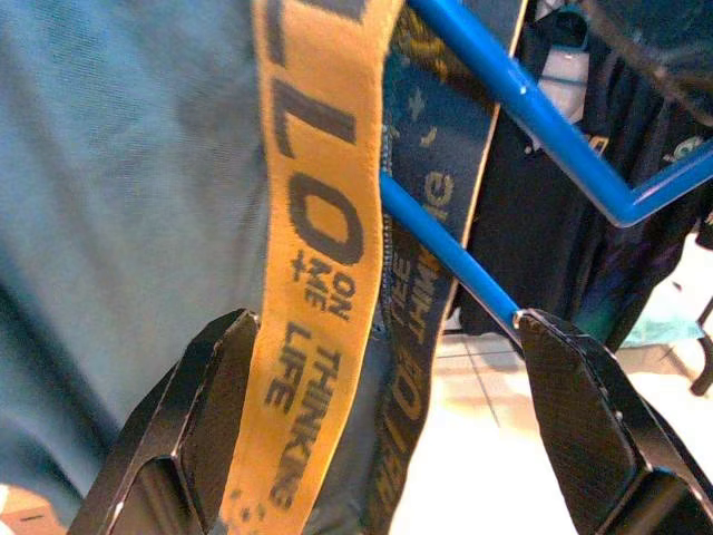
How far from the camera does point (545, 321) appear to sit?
10.6 cm

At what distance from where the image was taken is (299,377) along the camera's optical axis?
5.30 inches

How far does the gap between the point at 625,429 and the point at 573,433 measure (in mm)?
14

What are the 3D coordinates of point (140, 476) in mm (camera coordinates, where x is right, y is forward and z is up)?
(-31, 64, -30)

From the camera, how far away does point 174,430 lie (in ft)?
0.23

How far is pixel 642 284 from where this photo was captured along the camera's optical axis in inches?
33.83

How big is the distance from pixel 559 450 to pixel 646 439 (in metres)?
0.03

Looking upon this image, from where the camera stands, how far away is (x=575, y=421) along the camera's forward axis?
83mm

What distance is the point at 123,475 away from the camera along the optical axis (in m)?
0.06

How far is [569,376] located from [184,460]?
7.0 centimetres

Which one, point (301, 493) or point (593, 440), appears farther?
point (301, 493)

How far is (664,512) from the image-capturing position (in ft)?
0.22

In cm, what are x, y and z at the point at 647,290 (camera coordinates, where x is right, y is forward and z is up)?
(56.1, 86.5, -5.1)

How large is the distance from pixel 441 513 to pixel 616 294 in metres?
0.54

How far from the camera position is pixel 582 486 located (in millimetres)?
80

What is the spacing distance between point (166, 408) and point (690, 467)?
3.11 inches

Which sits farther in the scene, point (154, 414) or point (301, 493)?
point (301, 493)

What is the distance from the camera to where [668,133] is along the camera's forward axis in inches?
30.58

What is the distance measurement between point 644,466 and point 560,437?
0.02 meters

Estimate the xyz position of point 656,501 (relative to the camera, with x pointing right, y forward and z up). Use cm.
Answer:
(4.4, 6.6, -3.5)
